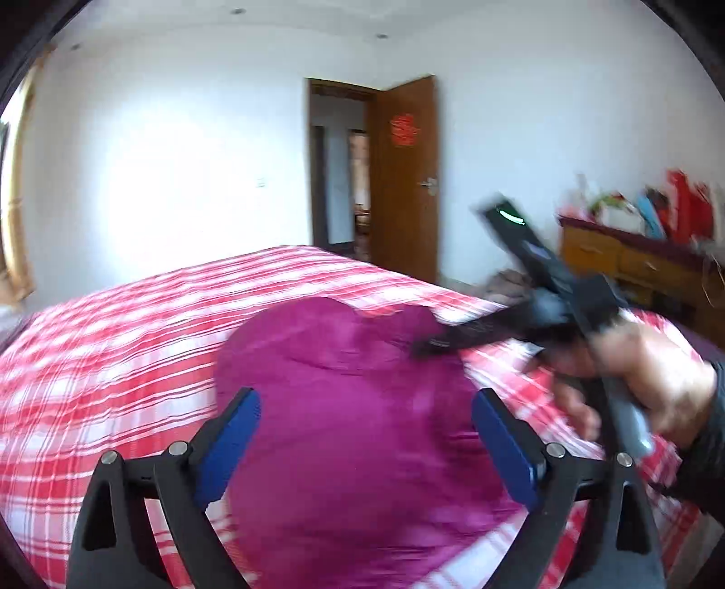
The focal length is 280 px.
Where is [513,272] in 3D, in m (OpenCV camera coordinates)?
(1.084, -0.280, 1.814)

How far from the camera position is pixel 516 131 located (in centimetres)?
141.3

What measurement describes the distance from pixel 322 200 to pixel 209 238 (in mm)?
2446

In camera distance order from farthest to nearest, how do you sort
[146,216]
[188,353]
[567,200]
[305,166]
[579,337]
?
[305,166] → [146,216] → [567,200] → [188,353] → [579,337]

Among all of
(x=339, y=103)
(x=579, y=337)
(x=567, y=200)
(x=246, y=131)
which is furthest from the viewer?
(x=339, y=103)

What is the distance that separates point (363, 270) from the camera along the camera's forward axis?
83.8 centimetres

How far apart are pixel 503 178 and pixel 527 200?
244 mm

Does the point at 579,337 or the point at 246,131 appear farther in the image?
the point at 246,131

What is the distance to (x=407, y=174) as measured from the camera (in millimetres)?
2314

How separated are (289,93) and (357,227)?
2.821m

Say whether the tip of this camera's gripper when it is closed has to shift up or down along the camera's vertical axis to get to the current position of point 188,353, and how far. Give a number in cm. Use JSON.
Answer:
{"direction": "down", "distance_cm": 3.8}

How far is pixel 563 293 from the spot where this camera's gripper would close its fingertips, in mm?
129

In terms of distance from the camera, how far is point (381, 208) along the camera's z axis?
274.6 centimetres

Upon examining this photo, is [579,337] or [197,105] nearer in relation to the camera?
[579,337]

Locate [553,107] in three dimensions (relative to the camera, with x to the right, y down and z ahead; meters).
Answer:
(1.204, -1.302, 1.105)

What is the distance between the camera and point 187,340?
440mm

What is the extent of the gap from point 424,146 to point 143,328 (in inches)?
93.35

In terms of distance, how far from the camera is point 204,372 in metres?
0.352

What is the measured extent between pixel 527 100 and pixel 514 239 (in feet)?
6.582

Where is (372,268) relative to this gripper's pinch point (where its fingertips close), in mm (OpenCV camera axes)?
(24, -167, 732)

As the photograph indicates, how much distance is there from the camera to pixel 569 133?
1.098 m

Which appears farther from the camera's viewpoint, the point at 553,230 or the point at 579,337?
the point at 553,230

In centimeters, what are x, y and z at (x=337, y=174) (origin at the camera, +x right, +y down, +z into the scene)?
(-43.4, -217.2, 403.5)

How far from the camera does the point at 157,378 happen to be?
32.7 centimetres

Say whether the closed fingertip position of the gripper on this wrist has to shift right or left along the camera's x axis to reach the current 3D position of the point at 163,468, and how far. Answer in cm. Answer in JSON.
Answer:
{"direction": "left", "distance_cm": 5.5}

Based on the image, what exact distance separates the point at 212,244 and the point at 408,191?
5.816 ft

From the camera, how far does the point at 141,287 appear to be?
818 mm
